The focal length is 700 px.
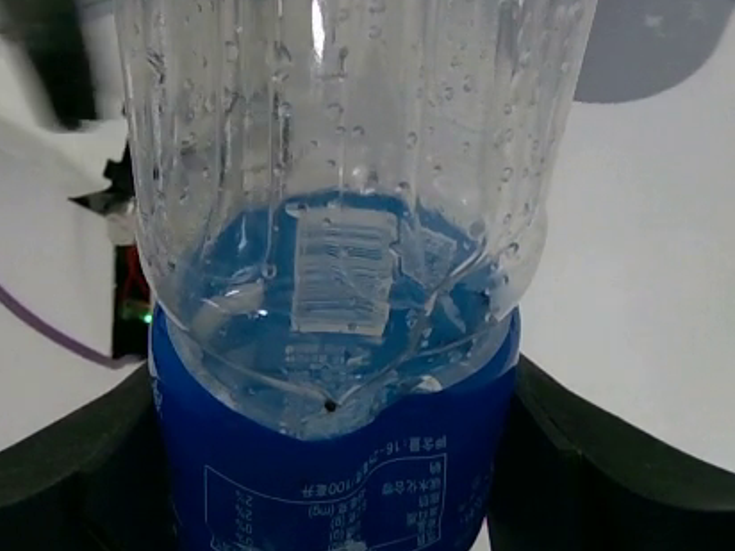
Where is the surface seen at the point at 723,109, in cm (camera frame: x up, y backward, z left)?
(13.1, -55.3, -28.1)

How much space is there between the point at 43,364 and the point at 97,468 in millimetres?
586

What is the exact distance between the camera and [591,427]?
3.75 inches

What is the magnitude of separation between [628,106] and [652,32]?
0.080 meters

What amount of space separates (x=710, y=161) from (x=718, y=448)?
0.712ft

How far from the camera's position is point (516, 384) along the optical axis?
0.112 metres

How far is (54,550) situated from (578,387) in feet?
1.557

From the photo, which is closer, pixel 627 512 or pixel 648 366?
pixel 627 512

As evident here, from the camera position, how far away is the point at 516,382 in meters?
0.113

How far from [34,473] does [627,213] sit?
20.67 inches

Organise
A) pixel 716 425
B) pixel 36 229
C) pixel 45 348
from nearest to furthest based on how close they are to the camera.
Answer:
pixel 716 425
pixel 45 348
pixel 36 229

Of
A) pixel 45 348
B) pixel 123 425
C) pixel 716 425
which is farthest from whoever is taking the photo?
pixel 45 348

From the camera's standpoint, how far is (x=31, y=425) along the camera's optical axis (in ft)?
1.934

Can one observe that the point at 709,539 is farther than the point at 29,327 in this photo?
No

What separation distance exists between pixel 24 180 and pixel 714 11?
0.640m

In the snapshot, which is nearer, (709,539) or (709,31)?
(709,539)

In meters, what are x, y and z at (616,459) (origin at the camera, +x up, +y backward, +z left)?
(-0.021, -0.083, -0.029)

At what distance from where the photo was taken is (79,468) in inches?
3.21

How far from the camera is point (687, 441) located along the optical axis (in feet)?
1.561

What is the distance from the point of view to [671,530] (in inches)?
2.27

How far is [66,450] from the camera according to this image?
0.286ft

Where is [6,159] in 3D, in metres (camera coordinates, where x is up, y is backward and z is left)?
(0.120, -0.708, 0.373)

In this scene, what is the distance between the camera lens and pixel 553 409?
104mm
